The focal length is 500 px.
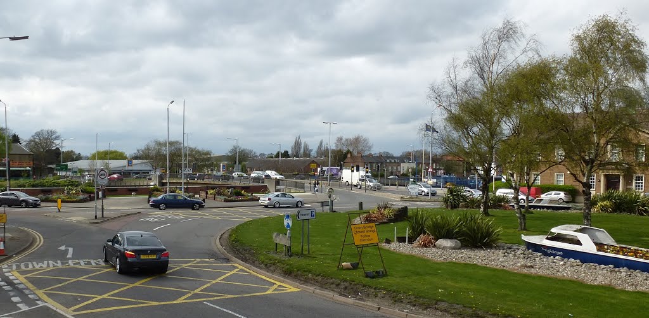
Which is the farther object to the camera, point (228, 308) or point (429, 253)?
point (429, 253)

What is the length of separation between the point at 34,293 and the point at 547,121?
65.2 feet

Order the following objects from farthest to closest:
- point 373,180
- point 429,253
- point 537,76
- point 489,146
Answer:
1. point 373,180
2. point 489,146
3. point 537,76
4. point 429,253

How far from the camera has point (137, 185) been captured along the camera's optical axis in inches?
2633

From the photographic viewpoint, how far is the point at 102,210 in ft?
109

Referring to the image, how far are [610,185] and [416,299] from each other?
1935 inches

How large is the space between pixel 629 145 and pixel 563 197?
31.4 m

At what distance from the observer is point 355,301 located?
41.5ft

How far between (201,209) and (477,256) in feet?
95.6

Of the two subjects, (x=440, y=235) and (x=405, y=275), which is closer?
(x=405, y=275)

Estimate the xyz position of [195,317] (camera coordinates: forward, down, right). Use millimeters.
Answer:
(10883, 3439, -2805)

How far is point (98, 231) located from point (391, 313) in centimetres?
2062

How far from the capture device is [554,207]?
40250mm

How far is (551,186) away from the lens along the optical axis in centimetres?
5559

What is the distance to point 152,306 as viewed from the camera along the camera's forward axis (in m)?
11.7

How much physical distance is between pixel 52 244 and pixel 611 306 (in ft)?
71.3

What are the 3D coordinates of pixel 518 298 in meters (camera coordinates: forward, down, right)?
(12.19, 3.40, 4.72)

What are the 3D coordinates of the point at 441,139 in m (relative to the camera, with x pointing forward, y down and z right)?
(32.31, -1.29, 7.55)

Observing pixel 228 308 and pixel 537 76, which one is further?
pixel 537 76

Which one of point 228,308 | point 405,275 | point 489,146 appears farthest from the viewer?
point 489,146

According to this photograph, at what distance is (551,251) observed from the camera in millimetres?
17484

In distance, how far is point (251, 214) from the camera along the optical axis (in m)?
38.3

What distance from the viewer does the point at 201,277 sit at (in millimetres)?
15500
